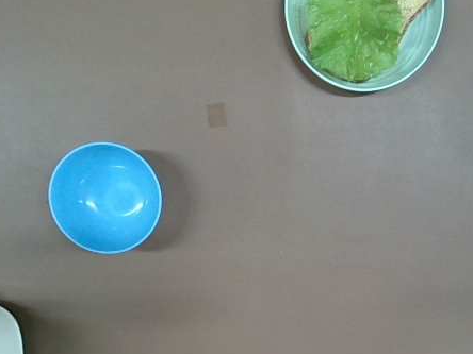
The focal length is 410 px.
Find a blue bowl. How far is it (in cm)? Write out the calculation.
Pixel: (103, 190)
Opposite edges: (104, 142), (104, 253)
Size in pixels = 253 - 142 = 111 px
Actual size: about 13.4 cm
Depth = focal length * actual size / size in pixels = 410 * 13.4 / 111 = 49.5 cm
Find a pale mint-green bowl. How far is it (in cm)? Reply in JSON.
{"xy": [418, 43], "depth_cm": 52.4}
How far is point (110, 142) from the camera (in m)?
0.487
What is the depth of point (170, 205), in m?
0.553
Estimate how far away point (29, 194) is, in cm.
54.3
